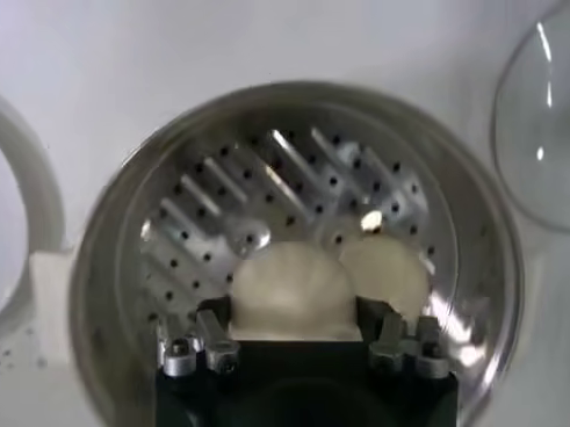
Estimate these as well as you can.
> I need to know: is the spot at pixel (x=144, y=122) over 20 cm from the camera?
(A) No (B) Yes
B
